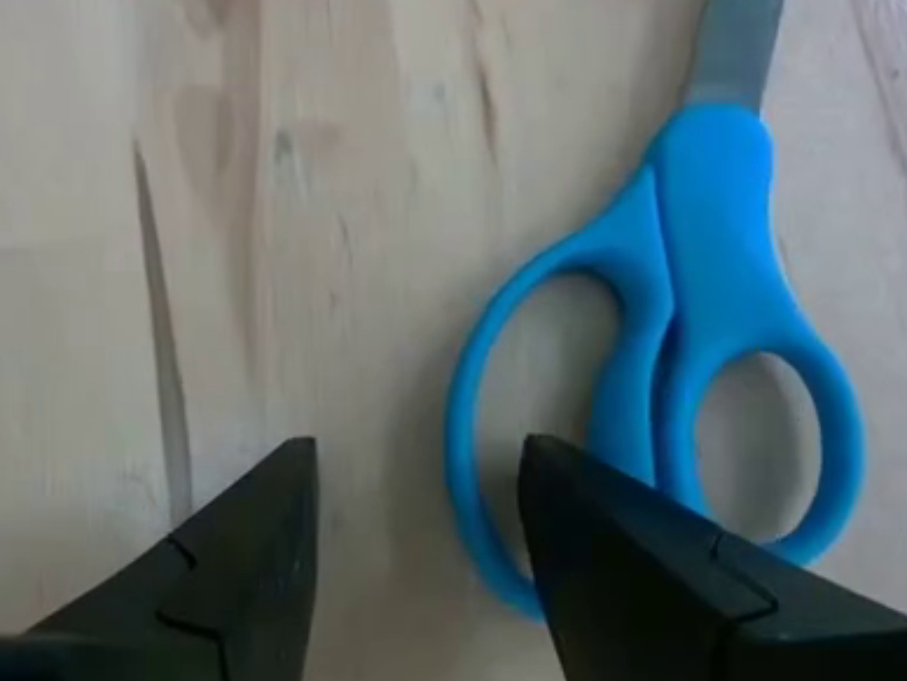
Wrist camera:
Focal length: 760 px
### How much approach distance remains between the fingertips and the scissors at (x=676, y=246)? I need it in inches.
It's 0.8in.

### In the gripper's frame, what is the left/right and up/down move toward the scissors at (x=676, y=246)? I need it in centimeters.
Go 3.7cm right and 2.9cm up.

